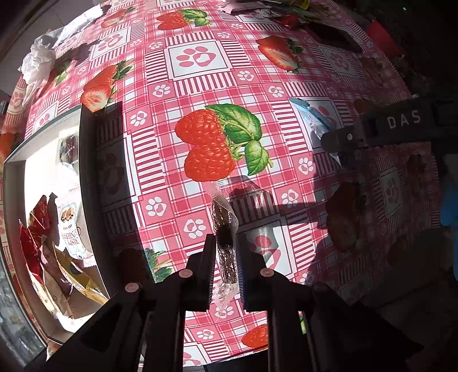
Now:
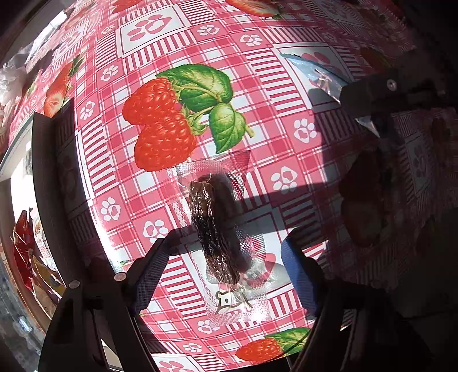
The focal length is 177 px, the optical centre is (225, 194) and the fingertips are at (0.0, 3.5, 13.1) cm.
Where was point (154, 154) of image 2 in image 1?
[202, 168]
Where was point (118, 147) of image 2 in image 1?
[170, 157]
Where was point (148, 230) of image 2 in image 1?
[189, 226]
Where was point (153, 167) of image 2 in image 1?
[200, 178]
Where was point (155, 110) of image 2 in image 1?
[204, 135]
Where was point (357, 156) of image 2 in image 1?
[340, 186]
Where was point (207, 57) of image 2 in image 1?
[245, 101]
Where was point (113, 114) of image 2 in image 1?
[166, 128]
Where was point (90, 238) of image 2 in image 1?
[127, 230]
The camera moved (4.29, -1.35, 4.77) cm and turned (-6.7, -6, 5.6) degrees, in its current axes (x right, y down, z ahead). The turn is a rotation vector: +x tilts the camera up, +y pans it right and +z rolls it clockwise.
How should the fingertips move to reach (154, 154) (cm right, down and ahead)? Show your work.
Same point in image 1: (202, 168)
Lens distortion: small
Without the rotation = (202, 168) rotated by (6.7, 6, -5.6) degrees = (217, 148)
Parallax in x = 217 − 154 = 63 px
Pixels from centre = 217 − 225 = -8 px
Depth = (focal length × move right − pixels from centre × move ahead) / parallax = (177 × 4.29 − (-8) × 4.77) / 63 = (759.33 − (-38.16)) / 63 = 797.49 / 63 = 12.7 cm
Right of the camera ≈ -5.5 cm
Down from the camera ≈ -3.2 cm
Offset = (right, down, depth) − fingertips = (-5.5, -3.2, 12.7) − (0.0, 3.5, 13.1) = (-5.5, -6.7, -0.4) cm
Is that point where the fingertips would close? no
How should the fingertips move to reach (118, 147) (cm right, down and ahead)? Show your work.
Same point in image 1: (170, 157)
Lens distortion: too large to triangulate
Depth by eye ≈ 11.7 cm
Right of the camera ≈ -8.4 cm
Down from the camera ≈ -3.7 cm
Offset = (right, down, depth) − fingertips = (-8.4, -3.7, 11.7) − (0.0, 3.5, 13.1) = (-8.4, -7.2, -1.4) cm
Is that point where the fingertips would close? no
